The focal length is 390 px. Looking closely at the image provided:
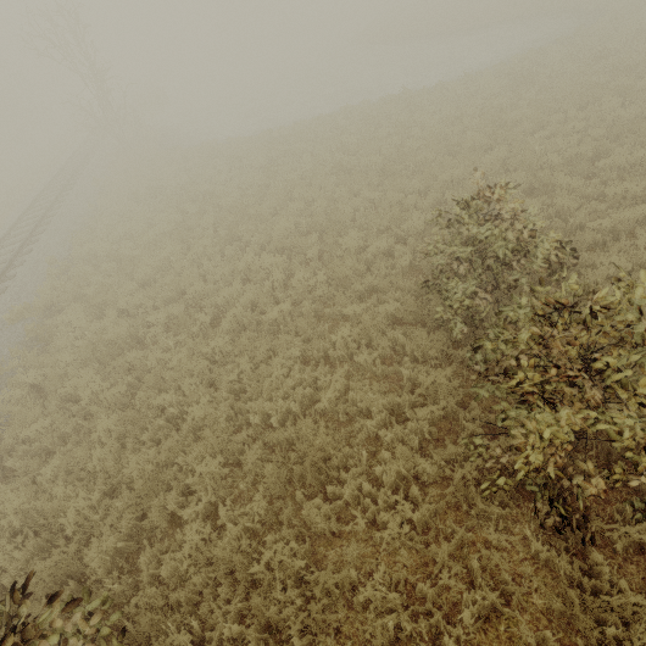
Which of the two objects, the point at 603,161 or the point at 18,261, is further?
the point at 18,261

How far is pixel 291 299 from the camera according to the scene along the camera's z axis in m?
9.20

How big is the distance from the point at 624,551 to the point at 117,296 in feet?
38.6

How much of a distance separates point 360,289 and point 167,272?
616cm

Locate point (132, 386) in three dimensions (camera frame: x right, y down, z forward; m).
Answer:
(-4.15, 1.37, 8.41)

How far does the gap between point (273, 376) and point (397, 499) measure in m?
3.01

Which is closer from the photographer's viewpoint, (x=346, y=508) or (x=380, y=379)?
(x=346, y=508)

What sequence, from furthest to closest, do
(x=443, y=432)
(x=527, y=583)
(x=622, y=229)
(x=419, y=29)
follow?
1. (x=419, y=29)
2. (x=622, y=229)
3. (x=443, y=432)
4. (x=527, y=583)

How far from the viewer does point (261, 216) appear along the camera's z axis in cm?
1235

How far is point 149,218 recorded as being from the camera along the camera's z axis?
1507cm

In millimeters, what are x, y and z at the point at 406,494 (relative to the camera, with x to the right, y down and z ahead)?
(1134, 2335, 5452)

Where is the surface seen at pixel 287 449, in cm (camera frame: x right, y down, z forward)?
(-60, 205, 643)

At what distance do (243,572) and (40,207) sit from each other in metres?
21.6

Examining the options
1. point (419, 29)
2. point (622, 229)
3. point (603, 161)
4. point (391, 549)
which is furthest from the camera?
point (419, 29)

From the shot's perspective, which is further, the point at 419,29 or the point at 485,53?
the point at 419,29

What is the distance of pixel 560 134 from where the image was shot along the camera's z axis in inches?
449

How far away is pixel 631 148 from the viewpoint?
983 cm

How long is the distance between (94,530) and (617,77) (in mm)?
19397

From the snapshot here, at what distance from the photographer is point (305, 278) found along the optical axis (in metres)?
9.25

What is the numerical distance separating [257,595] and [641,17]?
90.7 ft

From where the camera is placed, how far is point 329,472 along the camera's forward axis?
17.9 ft

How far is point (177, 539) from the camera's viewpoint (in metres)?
5.60

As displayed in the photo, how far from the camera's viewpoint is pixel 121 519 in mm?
6039
